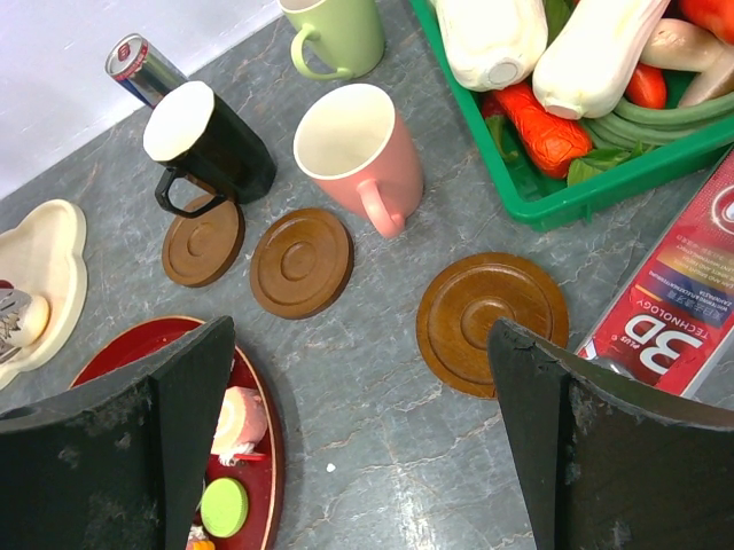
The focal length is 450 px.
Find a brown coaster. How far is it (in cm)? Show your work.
Pixel: (483, 289)
Endpoints: (427, 364), (549, 276)
Size in the image = sqrt((549 - 427)^2 + (364 - 276)^2) = 150 px
Actual size ≈ 10.9 cm
Distance = focal length * actual size / size in the image = 450 * 10.9 / 150 = 32.7 cm
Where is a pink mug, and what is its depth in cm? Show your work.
Pixel: (352, 143)
Endpoints: (314, 103), (418, 202)
Size in the image = sqrt((418 - 314)^2 + (202 - 103)^2) = 144 px
Actual size ≈ 11.5 cm
Distance = focal length * actual size / size in the image = 450 * 11.5 / 144 = 35.9 cm
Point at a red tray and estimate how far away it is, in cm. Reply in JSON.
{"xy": [264, 478], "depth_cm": 36.7}
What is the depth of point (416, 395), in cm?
34.3
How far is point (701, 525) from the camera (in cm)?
6.1
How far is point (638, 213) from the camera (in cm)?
31.8
